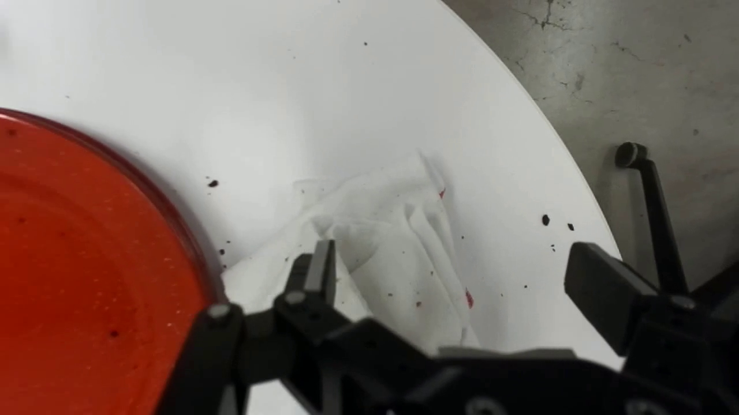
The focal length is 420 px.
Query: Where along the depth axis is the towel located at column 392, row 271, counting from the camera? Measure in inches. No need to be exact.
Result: 9 inches.
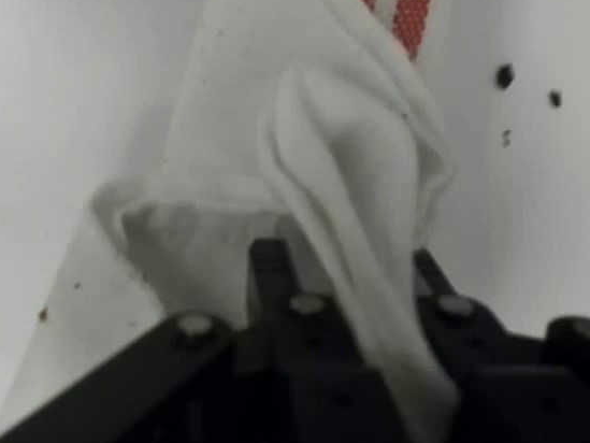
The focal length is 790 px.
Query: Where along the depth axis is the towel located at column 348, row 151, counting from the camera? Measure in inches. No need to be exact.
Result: 6 inches.
